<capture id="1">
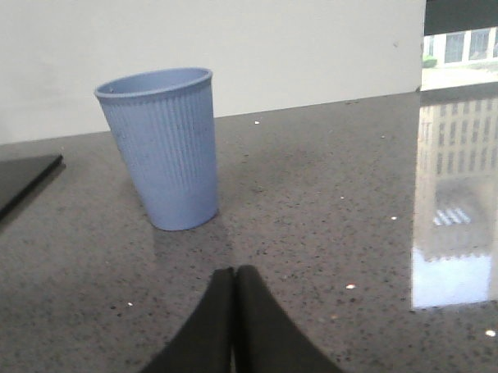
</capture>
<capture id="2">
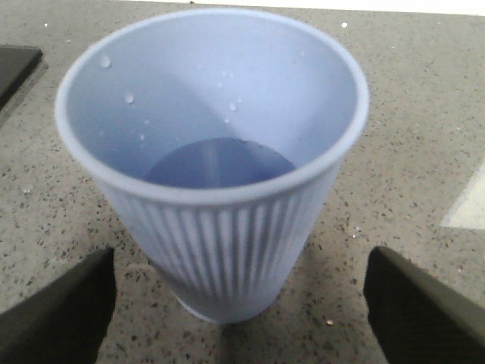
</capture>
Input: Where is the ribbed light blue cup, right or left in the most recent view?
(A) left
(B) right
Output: (A)
